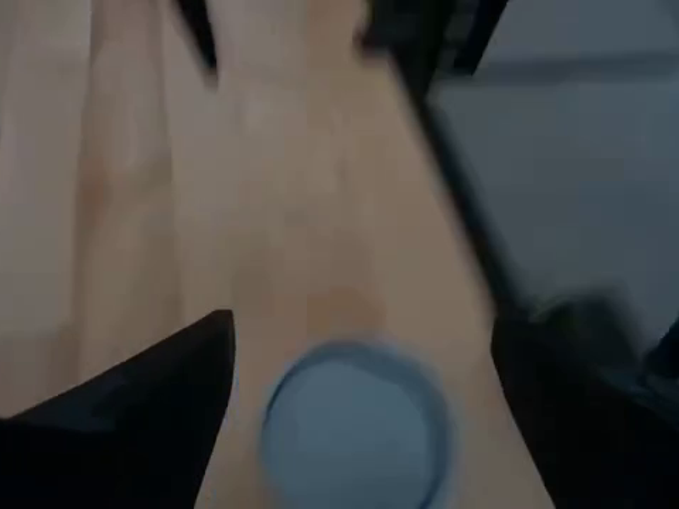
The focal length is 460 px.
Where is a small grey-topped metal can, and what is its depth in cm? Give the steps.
Location: (354, 426)
Edges: (262, 425), (449, 425)
Size in the image = 449 - 262 = 187 px
Real size ≈ 6.2 cm
Distance = focal length × real size / size in the image = 460 × 6.2 / 187 = 15.3 cm
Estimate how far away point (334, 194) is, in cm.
26.5
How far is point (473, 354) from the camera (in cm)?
22.6
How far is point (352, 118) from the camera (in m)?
0.298
